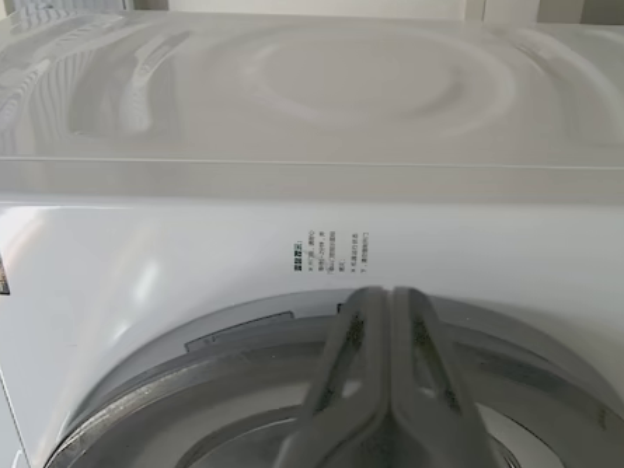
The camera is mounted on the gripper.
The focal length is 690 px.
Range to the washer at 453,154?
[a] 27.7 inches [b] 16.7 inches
b
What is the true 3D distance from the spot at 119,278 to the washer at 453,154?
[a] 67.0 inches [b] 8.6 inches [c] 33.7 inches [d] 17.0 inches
b
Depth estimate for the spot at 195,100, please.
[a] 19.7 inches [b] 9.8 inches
a
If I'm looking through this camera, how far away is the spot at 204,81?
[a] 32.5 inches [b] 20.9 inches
b
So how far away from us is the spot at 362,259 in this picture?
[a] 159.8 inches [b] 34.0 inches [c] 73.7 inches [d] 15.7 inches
d
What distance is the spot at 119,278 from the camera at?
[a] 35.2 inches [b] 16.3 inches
b
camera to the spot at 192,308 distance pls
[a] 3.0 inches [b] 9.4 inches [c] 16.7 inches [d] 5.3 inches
c
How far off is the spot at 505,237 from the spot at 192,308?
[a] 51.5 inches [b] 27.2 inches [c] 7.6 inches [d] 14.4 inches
c
